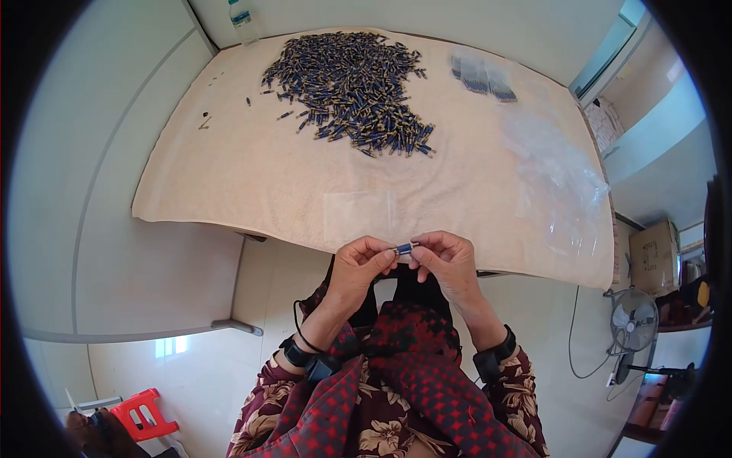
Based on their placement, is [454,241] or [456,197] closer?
[454,241]

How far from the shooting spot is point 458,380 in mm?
262

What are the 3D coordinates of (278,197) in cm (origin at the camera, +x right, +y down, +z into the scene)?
(-15.8, -6.4, 40.0)

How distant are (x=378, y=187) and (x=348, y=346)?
31.0cm

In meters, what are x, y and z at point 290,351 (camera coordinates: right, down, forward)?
(-0.115, 0.179, 0.312)

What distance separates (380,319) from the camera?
50.0cm

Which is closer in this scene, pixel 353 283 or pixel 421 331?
pixel 353 283

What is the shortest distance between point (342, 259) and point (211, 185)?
1.139ft

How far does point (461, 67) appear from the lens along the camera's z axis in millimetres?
468

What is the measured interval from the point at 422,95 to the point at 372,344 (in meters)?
0.537

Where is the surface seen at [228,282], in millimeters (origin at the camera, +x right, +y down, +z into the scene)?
(-737, 261, 1083)

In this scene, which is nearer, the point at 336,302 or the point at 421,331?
the point at 336,302

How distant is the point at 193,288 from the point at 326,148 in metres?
1.042

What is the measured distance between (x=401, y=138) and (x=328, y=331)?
1.158 ft

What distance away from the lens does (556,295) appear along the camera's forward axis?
1119 millimetres

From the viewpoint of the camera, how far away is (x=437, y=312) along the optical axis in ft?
1.735

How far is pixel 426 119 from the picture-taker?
43.4 cm

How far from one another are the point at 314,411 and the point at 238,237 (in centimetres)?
117.4

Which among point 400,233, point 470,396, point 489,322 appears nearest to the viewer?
point 470,396

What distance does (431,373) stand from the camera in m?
0.295

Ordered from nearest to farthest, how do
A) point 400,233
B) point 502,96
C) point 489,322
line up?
point 489,322
point 400,233
point 502,96

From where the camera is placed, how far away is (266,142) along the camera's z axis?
1.433ft

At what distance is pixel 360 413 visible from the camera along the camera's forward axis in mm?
213
